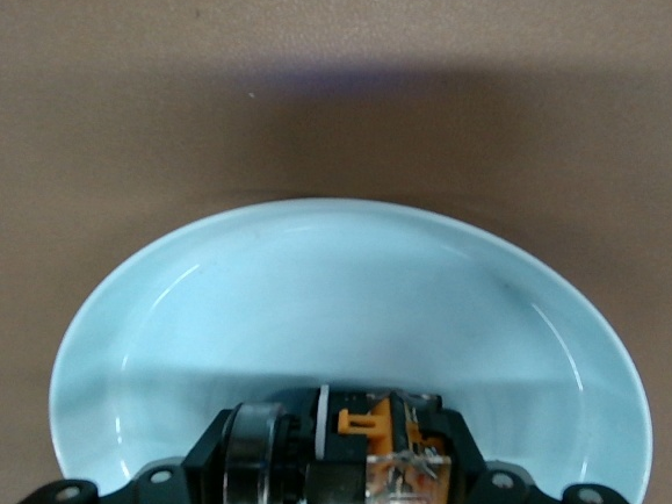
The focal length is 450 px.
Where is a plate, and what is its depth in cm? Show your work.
Position in the image: (261, 301)
Edges: (63, 342), (629, 356)
Apparent span = sqrt((629 - 63)^2 + (356 - 342)^2) = 566 px
True span ≈ 16.0 cm
Depth = focal length * true span / apparent span = 450 * 16.0 / 566 = 12.7 cm
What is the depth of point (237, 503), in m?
0.123
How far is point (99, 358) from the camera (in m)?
0.135
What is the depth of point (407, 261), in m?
0.132
